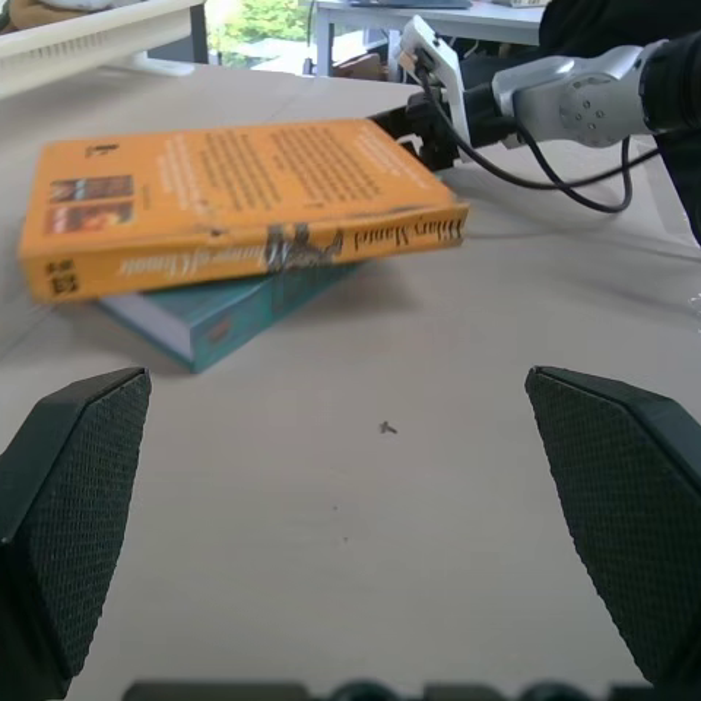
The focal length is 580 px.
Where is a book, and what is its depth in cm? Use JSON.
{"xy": [139, 212], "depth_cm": 29.1}
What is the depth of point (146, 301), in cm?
28.3
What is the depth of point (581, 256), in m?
0.386
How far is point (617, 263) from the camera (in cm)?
38.1
